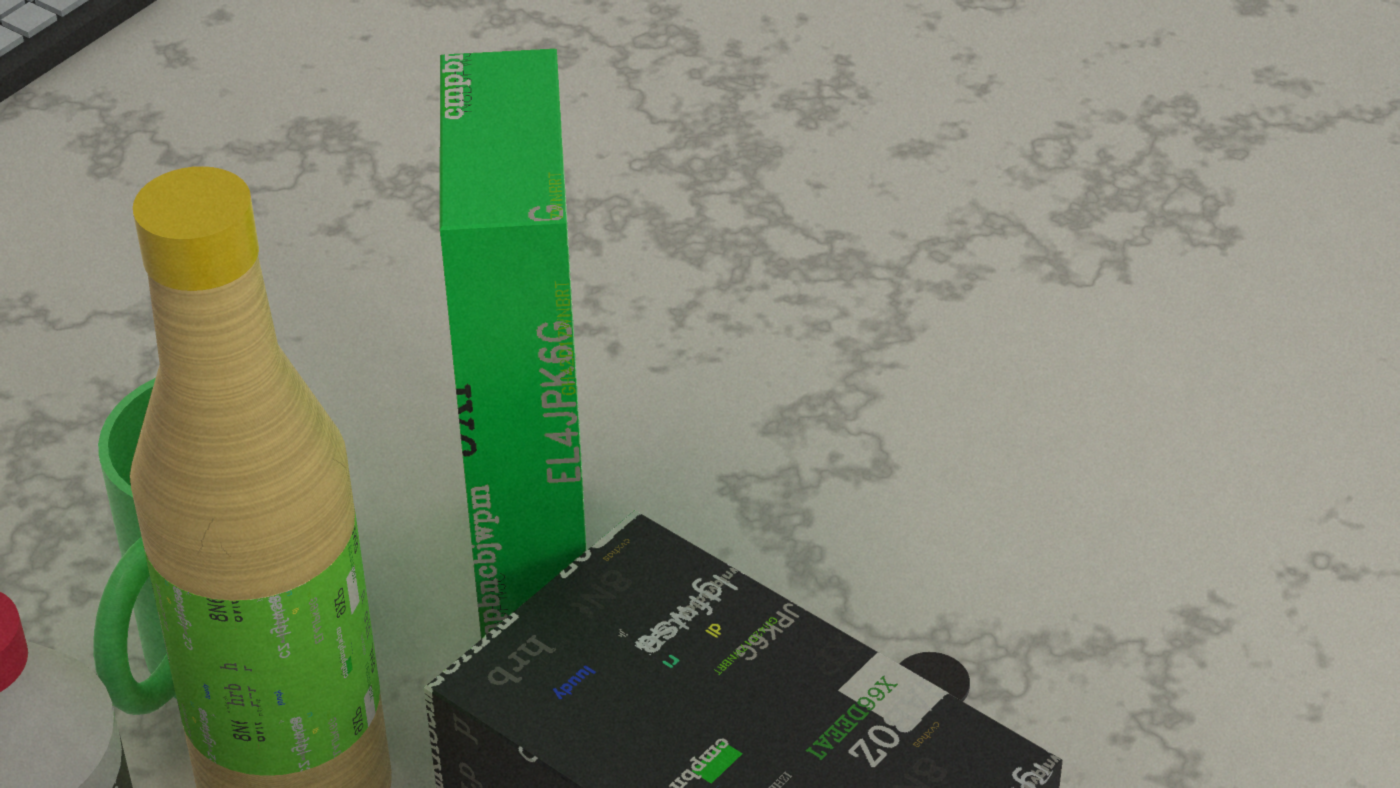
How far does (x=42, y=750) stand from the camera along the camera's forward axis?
714 mm

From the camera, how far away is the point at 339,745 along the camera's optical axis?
2.617 ft

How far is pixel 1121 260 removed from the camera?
1.027 m

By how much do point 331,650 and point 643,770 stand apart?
9.6 cm

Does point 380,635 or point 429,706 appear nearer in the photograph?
point 429,706

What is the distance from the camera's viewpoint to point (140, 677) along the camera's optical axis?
0.877m

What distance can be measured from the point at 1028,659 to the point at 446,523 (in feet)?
0.672

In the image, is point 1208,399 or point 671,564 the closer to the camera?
point 671,564

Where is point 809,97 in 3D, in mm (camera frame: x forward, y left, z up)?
(1108, -45, 122)

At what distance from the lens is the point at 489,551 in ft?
2.750

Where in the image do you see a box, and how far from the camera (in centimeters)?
(511, 320), 77.5 centimeters

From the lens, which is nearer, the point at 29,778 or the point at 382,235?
the point at 29,778

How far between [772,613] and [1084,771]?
0.376 ft

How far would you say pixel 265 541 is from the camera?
2.399ft

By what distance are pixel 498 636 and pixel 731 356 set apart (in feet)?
0.699

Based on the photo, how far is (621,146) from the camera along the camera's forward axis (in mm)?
1085

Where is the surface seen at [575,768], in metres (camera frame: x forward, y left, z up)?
(0.771, 0.036, -0.107)

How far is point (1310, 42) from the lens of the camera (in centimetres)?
113.2
